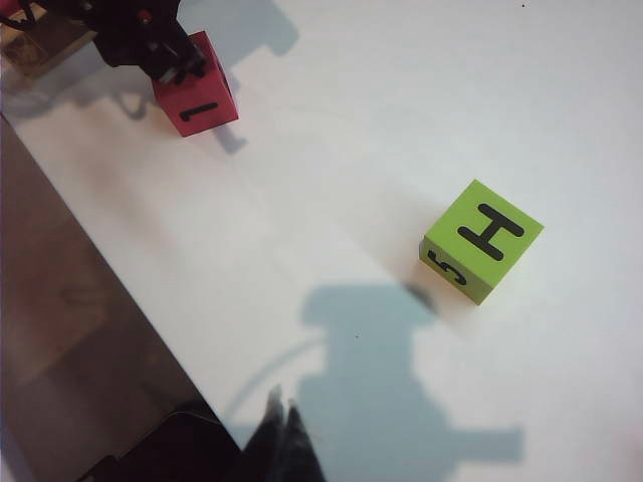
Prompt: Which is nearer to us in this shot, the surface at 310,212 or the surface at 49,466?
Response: surface at 310,212

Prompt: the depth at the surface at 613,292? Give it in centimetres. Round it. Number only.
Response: 31

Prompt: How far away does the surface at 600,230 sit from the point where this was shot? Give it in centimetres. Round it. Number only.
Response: 32

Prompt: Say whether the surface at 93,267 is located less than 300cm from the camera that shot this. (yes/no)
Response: yes

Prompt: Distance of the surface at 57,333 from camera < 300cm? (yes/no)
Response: yes

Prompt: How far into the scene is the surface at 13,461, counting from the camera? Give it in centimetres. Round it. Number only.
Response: 33

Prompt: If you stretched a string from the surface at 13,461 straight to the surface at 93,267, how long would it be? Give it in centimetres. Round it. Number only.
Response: 94

